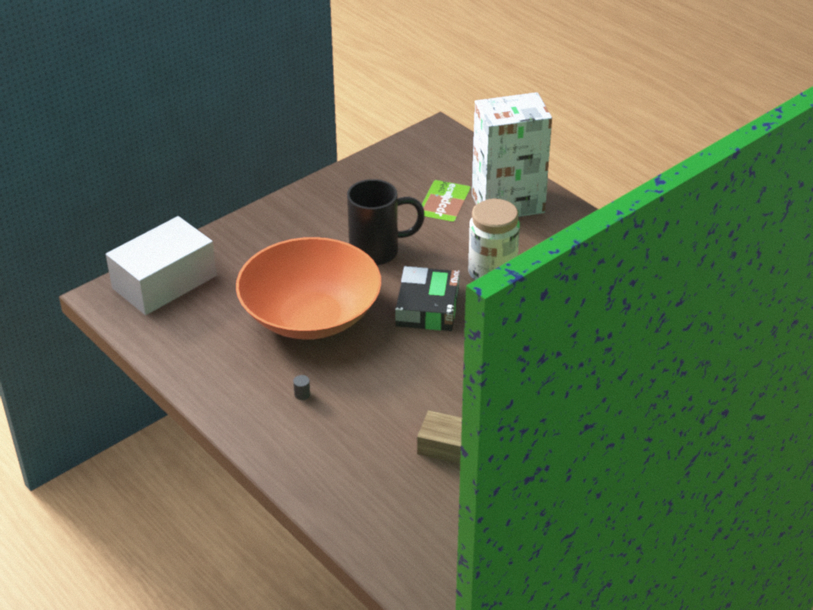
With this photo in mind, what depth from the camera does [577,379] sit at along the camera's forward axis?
3.774 feet

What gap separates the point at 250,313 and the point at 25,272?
22.50 inches

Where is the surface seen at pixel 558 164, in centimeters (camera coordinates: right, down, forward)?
(33.8, -31.1, 306.3)

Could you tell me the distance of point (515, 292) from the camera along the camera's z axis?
1.02m

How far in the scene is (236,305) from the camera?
1.77 meters

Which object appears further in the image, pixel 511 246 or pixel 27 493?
pixel 27 493

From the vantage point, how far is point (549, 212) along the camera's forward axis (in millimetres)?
1917

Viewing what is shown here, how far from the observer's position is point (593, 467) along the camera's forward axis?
4.114 ft

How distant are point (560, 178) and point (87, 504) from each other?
4.193ft

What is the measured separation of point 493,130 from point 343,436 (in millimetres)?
473

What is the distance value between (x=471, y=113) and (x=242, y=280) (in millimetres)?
1582

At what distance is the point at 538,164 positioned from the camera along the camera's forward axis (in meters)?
1.86

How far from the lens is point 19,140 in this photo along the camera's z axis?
1967 millimetres

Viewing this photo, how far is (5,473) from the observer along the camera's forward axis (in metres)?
2.38

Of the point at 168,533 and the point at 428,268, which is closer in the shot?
the point at 428,268

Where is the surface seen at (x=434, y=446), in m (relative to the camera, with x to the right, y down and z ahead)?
(0.032, 0.160, 1.556)

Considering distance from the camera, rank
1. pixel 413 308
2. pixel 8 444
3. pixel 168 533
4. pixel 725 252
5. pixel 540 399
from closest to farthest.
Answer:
pixel 540 399 < pixel 725 252 < pixel 413 308 < pixel 168 533 < pixel 8 444
